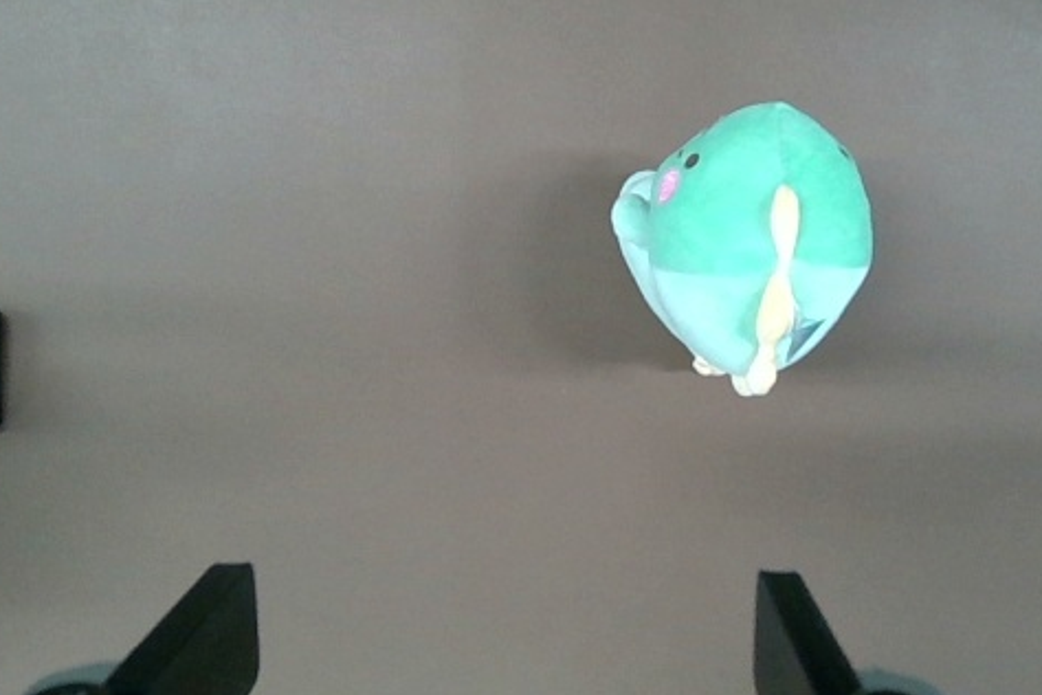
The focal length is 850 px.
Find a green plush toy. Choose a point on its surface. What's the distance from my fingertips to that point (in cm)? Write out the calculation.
Where the fingertips would meet: pixel (514, 590), depth: about 16.4 cm
Green plush toy: pixel (748, 234), depth: about 36.4 cm
Forward = object depth - fingertip depth = 36.4 - 16.4 = 20.0 cm
Right of the fingertips: about 8.7 cm
Down from the fingertips: about -7.9 cm
Total distance = sqrt(forward^2 + right^2 + down^2) = sqrt(20.0^2 + 8.7^2 + (-7.9)^2) = 23.2 cm
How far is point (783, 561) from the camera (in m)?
0.568
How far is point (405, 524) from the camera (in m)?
0.573
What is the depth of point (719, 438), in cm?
55.9
